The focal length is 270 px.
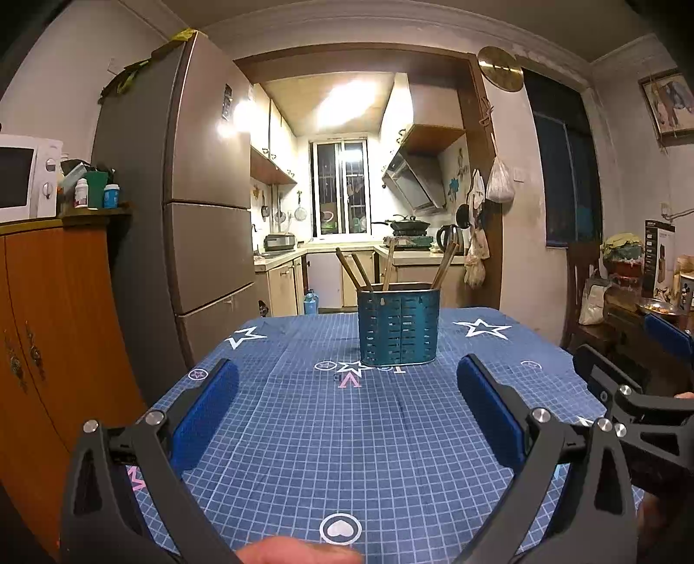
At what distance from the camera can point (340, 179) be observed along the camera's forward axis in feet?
11.299

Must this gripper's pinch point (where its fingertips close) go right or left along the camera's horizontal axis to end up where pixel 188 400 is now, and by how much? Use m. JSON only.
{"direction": "left", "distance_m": 0.057}

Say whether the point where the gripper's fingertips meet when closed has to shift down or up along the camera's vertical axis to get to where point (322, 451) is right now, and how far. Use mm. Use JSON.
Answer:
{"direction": "down", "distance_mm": 157}

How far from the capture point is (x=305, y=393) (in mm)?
396

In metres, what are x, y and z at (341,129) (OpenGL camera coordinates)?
(-0.094, 2.077, -3.072)

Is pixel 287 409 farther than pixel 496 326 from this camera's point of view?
No

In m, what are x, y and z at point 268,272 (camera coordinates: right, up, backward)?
(-0.516, 0.098, -1.660)

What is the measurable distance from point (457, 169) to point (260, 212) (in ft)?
7.305

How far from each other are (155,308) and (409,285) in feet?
2.580

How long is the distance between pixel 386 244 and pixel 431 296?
2.198 m

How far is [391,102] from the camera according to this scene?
2.057 m

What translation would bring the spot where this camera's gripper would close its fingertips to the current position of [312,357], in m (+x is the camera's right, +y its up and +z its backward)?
(-0.073, -0.107, -0.394)

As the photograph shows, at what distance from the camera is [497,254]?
52.76 inches

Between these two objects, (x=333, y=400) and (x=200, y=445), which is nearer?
(x=200, y=445)

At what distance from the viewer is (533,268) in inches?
52.59

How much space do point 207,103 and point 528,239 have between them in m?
1.736

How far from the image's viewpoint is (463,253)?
172.0 centimetres

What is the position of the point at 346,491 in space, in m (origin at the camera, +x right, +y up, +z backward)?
(-0.002, -0.202, -0.207)

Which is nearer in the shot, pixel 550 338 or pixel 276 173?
pixel 550 338

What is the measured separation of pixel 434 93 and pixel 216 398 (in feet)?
6.514

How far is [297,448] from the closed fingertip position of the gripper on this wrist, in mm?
221

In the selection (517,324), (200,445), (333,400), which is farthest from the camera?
(517,324)

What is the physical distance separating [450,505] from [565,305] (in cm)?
186.0

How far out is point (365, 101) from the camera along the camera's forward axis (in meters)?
2.249

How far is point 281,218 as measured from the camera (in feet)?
11.088

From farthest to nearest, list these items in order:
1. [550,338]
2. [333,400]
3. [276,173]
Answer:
[276,173] → [550,338] → [333,400]

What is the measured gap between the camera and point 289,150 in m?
2.760
